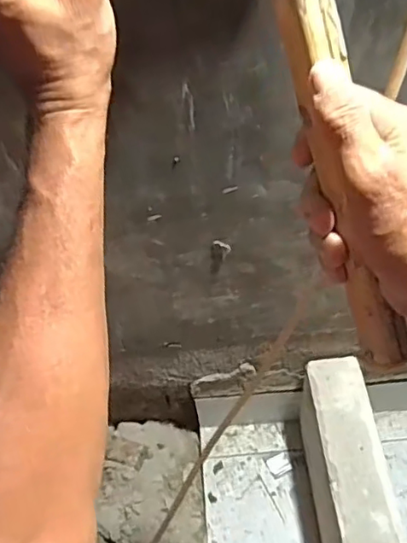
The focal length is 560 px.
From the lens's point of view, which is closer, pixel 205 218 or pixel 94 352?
pixel 94 352

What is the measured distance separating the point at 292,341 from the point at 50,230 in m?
0.495

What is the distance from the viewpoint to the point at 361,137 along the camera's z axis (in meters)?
0.272

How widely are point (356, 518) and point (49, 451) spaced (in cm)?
48.5

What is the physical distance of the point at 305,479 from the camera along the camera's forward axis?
0.864 m

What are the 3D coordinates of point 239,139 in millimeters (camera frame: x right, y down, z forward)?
(32, -112, 491)

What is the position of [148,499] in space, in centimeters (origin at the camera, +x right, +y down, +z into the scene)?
(-8.8, 37.1, 88.7)

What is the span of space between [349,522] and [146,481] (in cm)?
38.1

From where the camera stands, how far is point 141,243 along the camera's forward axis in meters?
0.585

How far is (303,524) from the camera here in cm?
82.1

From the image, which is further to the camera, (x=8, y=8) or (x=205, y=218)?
(x=205, y=218)

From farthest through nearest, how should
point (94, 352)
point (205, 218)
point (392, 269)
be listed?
1. point (205, 218)
2. point (94, 352)
3. point (392, 269)

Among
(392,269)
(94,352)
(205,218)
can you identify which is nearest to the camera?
(392,269)

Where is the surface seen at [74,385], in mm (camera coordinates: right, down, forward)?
(-68, 61, 296)

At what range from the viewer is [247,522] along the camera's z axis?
834 mm

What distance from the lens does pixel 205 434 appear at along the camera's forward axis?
3.083 feet

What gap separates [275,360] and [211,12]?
49.6 centimetres

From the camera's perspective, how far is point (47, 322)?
0.983 ft

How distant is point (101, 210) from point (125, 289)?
0.299 meters

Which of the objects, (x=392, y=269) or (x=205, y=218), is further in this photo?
(x=205, y=218)

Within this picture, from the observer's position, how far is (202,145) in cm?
49.4

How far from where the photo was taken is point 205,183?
1.739ft

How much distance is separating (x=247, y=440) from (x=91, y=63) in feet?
2.383
